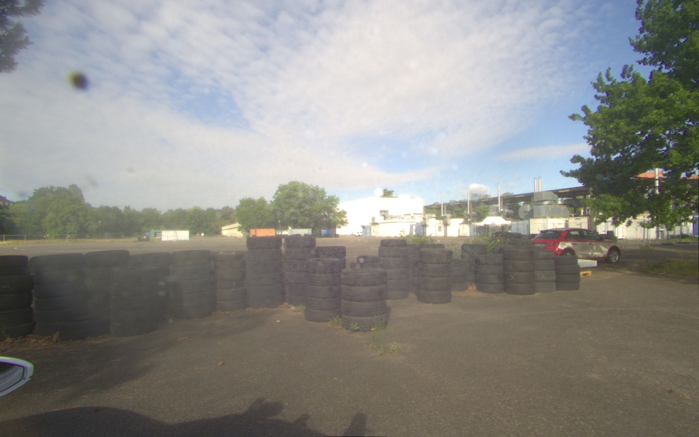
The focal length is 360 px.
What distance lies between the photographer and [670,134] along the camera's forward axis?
9.85 meters

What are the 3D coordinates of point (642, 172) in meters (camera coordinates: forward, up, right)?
(10.03, 1.43, 8.22)

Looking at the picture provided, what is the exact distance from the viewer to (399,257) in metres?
7.40

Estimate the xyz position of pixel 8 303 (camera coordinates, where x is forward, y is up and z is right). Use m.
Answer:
(5.11, -1.08, -4.89)

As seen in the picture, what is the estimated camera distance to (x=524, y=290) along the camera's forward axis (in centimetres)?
809

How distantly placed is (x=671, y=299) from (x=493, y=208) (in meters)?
60.4

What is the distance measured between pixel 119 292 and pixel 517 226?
59.3 metres

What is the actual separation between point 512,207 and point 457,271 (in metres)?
62.7

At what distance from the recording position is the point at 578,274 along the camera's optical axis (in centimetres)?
847

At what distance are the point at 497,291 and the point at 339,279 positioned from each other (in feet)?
14.8

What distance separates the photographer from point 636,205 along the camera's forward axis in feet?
34.9

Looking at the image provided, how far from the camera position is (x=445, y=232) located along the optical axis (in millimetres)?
77686

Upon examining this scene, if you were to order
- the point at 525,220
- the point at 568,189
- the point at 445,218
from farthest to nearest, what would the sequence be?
the point at 445,218, the point at 525,220, the point at 568,189

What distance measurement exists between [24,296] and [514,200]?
68.1 metres

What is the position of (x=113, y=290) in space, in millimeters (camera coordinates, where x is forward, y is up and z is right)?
(5029, -889, -3328)

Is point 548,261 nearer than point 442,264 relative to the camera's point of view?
No

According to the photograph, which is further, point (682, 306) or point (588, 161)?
point (588, 161)

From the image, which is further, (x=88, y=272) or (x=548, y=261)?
(x=548, y=261)

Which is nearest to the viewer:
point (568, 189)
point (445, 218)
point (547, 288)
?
point (547, 288)

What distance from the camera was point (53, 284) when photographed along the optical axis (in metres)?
5.28

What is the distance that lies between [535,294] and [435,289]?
9.40 feet

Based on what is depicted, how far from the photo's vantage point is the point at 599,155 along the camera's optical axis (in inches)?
508

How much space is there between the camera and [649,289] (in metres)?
8.77
